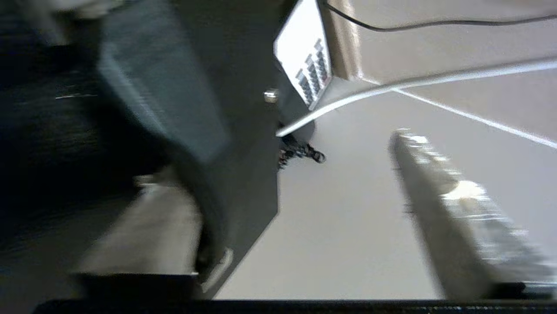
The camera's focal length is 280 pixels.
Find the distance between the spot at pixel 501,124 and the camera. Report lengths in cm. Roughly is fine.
That's 38cm.
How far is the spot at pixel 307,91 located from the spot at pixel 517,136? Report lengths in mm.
approx 287mm
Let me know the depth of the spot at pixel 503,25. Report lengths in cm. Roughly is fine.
25cm, roughly.
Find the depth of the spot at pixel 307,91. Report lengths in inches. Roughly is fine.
I'd say 16in.
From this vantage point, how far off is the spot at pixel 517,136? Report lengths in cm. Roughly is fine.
37cm from the camera.
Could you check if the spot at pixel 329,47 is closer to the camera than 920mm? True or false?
True.
